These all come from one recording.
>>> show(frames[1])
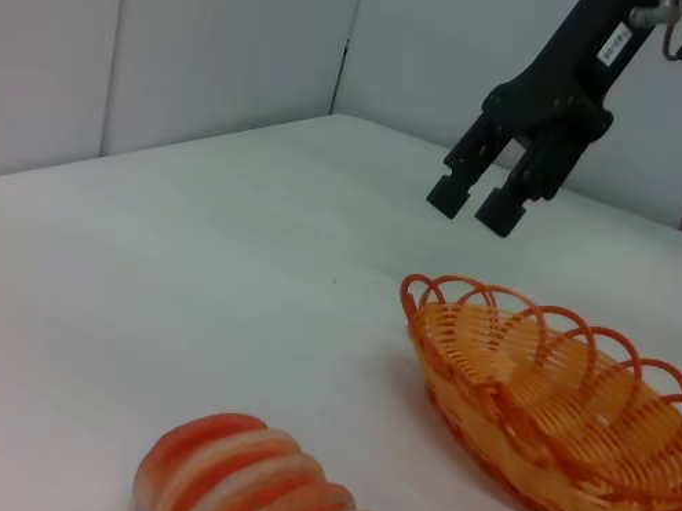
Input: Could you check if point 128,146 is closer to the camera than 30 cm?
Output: no
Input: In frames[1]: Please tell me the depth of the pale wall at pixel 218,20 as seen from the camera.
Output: Close to 65.4 cm.
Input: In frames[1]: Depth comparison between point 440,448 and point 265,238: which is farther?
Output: It's point 265,238.
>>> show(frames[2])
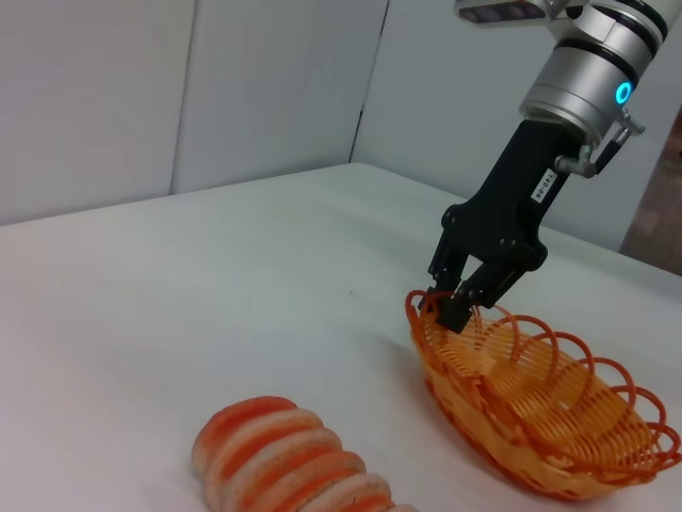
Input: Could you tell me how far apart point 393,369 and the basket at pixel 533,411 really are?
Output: My estimate is 8.5 cm.
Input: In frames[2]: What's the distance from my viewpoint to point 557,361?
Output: Looks like 38.7 cm.
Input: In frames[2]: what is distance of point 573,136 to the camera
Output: Point 573,136 sits about 34.5 cm away.
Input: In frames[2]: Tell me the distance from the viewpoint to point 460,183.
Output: Point 460,183 sits about 84.5 cm away.
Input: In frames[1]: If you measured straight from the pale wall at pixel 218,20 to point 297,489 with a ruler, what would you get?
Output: Straight line: 48.3 cm.
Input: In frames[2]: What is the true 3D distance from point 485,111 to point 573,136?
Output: Roughly 47.9 cm in a straight line.
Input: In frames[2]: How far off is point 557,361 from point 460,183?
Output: approx 48.6 cm
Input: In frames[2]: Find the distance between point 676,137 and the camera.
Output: That's 72.2 cm.
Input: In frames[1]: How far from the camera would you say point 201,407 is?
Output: It's roughly 35.0 cm from the lens.
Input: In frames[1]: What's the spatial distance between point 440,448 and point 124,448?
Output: Close to 13.5 cm.
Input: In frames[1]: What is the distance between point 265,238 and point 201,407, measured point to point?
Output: Just about 19.8 cm.
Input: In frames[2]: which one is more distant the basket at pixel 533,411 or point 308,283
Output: Point 308,283.
